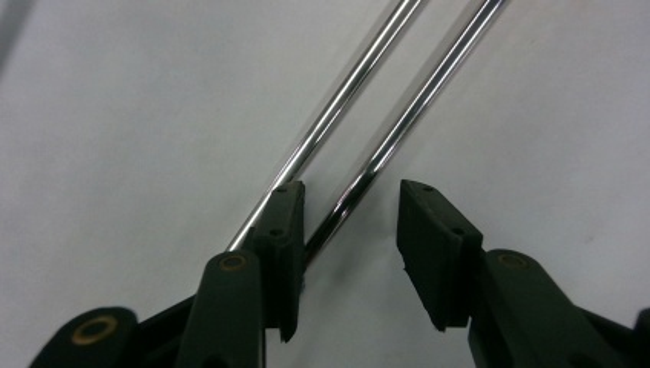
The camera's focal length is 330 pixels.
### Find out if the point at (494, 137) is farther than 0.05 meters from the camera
Yes

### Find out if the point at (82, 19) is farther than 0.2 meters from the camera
No

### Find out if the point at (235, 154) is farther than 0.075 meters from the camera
Yes

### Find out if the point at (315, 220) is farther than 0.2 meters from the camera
No

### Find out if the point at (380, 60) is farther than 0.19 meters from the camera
No

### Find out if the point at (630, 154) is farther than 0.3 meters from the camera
No

